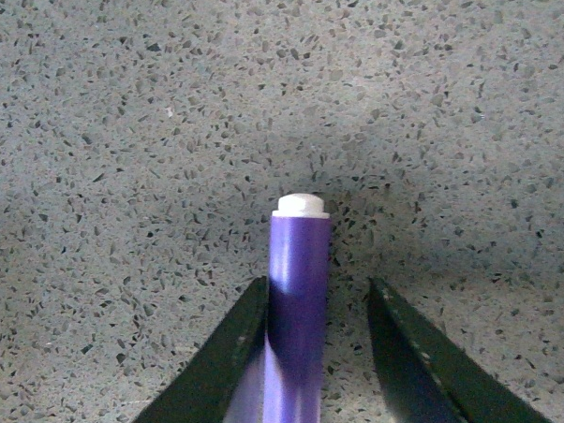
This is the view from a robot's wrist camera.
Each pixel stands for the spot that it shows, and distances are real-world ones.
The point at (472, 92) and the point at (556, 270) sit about 2 inches from each other.
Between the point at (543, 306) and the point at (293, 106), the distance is 3 inches.
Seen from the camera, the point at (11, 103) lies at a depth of 5 inches.
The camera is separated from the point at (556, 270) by 4 inches.
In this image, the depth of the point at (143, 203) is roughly 4 inches.
